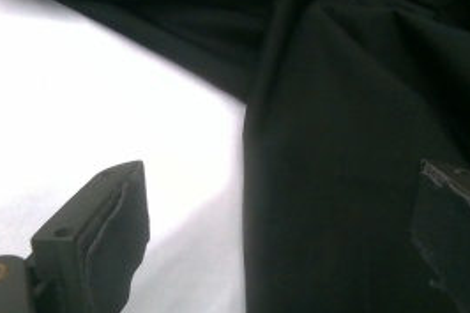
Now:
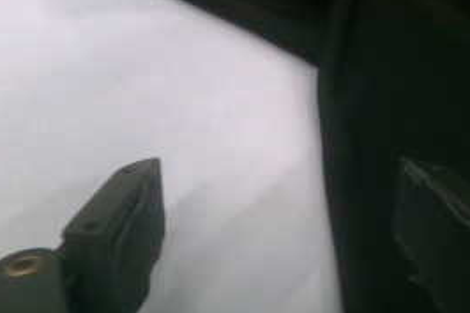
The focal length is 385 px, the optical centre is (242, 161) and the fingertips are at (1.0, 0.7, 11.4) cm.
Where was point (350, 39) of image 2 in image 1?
[278, 80]
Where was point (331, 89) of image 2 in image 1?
[257, 127]
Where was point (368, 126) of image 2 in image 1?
[285, 163]
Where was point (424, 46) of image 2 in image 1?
[347, 87]
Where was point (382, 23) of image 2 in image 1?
[310, 65]
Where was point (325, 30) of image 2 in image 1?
[256, 71]
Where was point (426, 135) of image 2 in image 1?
[340, 171]
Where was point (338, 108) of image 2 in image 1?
[262, 143]
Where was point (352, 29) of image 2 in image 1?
[281, 69]
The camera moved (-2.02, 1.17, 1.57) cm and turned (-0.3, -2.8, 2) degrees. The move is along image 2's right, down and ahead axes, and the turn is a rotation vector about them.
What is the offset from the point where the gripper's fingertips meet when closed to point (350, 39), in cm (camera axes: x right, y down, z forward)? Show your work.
Match in image 1: (278, 80)
Lens distortion: small
Corrected for the turn = (278, 80) rotated by (0.3, 2.8, -2) degrees = (294, 76)
Shift in x = 294 − 350 = -56 px
Pixels from centre = 294 − 242 = 52 px
Depth = (focal length × move right − pixels from centre × move ahead) ÷ shift = (385 × (-2.02) − 52 × 1.57) ÷ (-56) = (-777.7 − 81.64) ÷ (-56) = -859.34 ÷ (-56) = 15.3 cm
Right of the camera = (x − centre x) × depth ÷ focal length = (350 − 242) × 15.3 ÷ 385 = 4.3 cm
Down from the camera = (y − centre y) × depth ÷ focal length = (39 − 161) × 15.3 ÷ 385 = -4.8 cm
From the fingertips = (right, down, depth) − fingertips = (4.3, -4.8, 15.3) − (1.0, 0.7, 11.4) = (3.3, -5.5, 3.9) cm
Between the fingers? no
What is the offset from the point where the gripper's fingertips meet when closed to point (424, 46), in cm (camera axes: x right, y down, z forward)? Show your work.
Match in image 1: (347, 87)
Lens distortion: small
Corrected for the turn = (347, 87) rotated by (0.3, 2.8, -2) degrees = (365, 80)
Shift in x = 365 − 424 = -59 px
Pixels from centre = 365 − 242 = 123 px
Depth = (focal length × move right − pixels from centre × move ahead) ÷ shift = (385 × (-2.02) − 123 × 1.57) ÷ (-59) = (-777.7 − 193.11) ÷ (-59) = -970.81 ÷ (-59) = 16.5 cm
Right of the camera = (x − centre x) × depth ÷ focal length = (424 − 242) × 16.5 ÷ 385 = 7.8 cm
Down from the camera = (y − centre y) × depth ÷ focal length = (46 − 161) × 16.5 ÷ 385 = -4.9 cm
From the fingertips = (right, down, depth) − fingertips = (7.8, -4.9, 16.5) − (1.0, 0.7, 11.4) = (6.8, -5.6, 5.1) cm
Between the fingers? no
